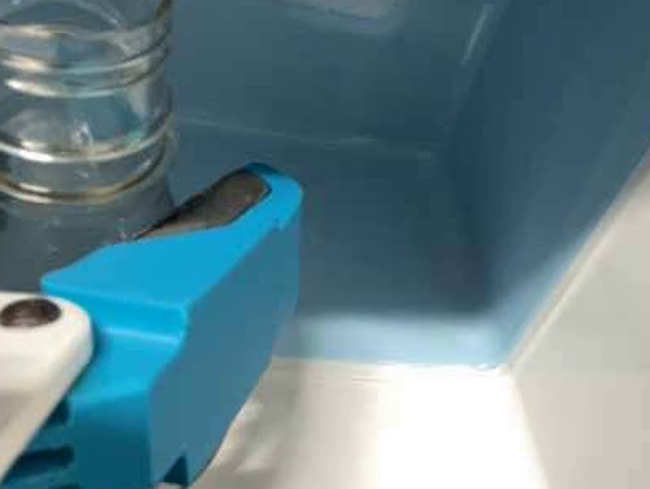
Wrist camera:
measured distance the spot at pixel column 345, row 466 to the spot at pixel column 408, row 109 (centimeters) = 17.3
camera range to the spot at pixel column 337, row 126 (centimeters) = 33.6
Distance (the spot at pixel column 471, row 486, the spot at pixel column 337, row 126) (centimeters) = 17.7
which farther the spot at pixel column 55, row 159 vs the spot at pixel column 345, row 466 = spot at pixel column 345, row 466
